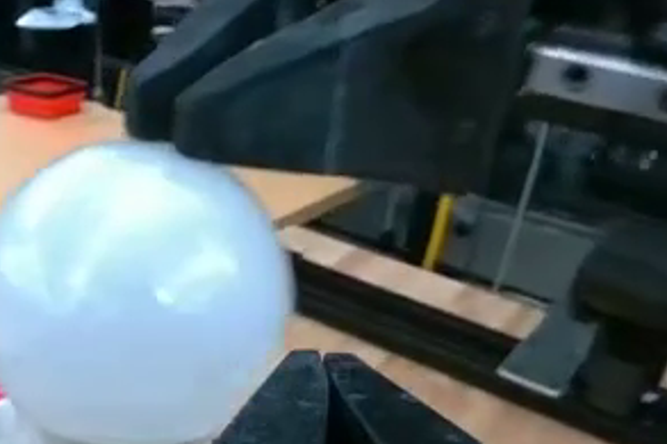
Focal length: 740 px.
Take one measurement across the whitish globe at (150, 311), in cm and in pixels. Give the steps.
Physical size: about 5.5 cm
Opposite edges: (2, 386), (280, 247)
Apparent size = sqrt((280 - 2)^2 + (386 - 247)^2) = 311 px
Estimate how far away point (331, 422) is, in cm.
8.6
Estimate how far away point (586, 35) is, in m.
0.169
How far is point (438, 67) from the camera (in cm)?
15.5
